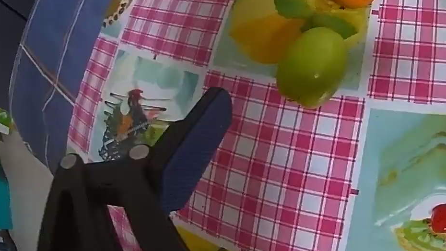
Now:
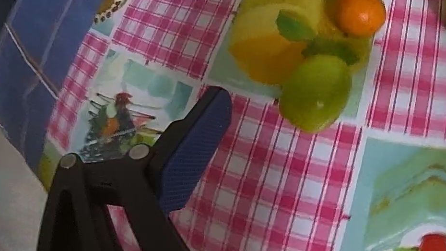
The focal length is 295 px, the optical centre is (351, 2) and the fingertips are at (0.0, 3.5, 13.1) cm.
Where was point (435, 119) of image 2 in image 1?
[439, 85]
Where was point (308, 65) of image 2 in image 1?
[302, 39]
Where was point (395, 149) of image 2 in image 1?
[399, 118]
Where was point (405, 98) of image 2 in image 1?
[407, 66]
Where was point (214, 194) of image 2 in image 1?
[225, 178]
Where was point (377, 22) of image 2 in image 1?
out of view
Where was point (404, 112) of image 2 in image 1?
[406, 80]
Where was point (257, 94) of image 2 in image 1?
[260, 75]
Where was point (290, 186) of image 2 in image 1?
[297, 164]
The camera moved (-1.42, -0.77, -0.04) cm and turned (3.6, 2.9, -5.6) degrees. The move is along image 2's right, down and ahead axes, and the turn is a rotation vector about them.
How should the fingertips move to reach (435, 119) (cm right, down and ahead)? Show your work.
Match in image 1: (439, 85)
Lens distortion: too large to triangulate
Estimated depth: about 18.0 cm
Right of the camera: about 5.6 cm
Down from the camera: about 7.8 cm
Offset = (right, down, depth) - fingertips = (5.6, 7.8, 18.0) - (0.0, 3.5, 13.1) = (5.6, 4.3, 4.9) cm
Is that point where the fingertips would close? no
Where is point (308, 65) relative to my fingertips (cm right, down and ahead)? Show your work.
Match in image 1: (302, 39)
Lens distortion: small
Without the rotation = (302, 39) rotated by (-3.6, -2.9, 5.6) degrees = (282, 53)
Parallax in x = 282 - 308 = -26 px
Pixels from centre = 282 - 351 = -69 px
Depth = (focal length * move right - pixels from centre * move ahead) / parallax = (295 * (-1.42) - (-69) * (-0.04)) / (-26) = (-418.9 - 2.76) / (-26) = -421.66 / (-26) = 16.2 cm
Right of the camera = (x - centre x) * depth / focal length = (308 - 351) * 16.2 / 295 = -2.4 cm
Down from the camera = (y - centre y) * depth / focal length = (65 - 2) * 16.2 / 295 = 3.5 cm
Offset = (right, down, depth) - fingertips = (-2.4, 3.5, 16.2) - (0.0, 3.5, 13.1) = (-2.4, 0.0, 3.1) cm
Is that point where the fingertips would close? no
